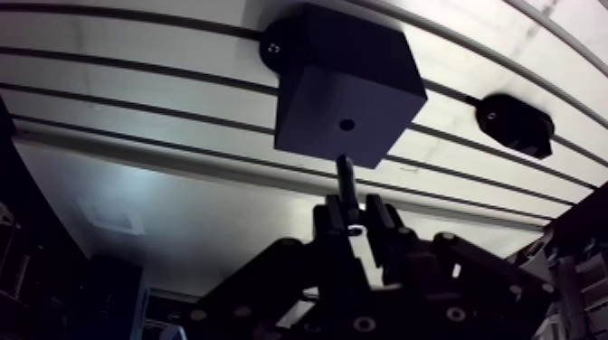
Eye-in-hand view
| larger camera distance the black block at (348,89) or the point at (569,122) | The point at (569,122). |
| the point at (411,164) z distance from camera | 14 inches. |
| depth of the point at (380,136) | 8 inches. |
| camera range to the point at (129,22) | 9 inches. |
